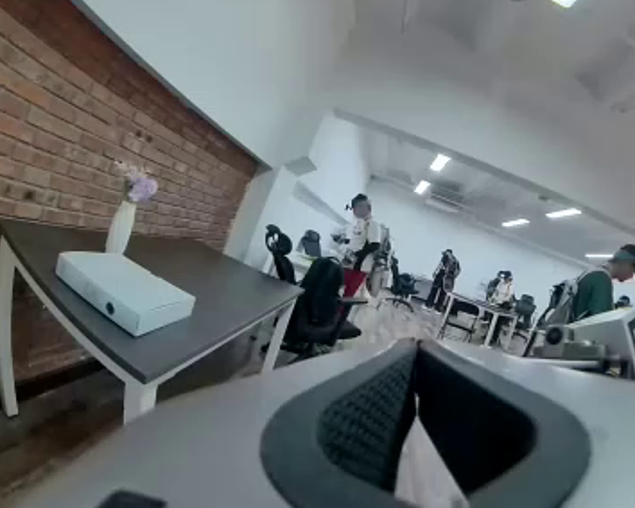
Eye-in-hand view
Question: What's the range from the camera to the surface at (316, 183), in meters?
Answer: ~3.319 meters.

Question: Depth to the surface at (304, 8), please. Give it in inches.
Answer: ~54.7 inches.

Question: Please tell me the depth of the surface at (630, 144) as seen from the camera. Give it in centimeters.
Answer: ~147.8 centimeters.

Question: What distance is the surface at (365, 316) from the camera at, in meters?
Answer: ~4.491 meters.

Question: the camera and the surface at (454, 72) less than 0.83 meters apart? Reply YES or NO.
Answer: NO.

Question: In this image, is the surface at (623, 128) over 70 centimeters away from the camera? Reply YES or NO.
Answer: YES.

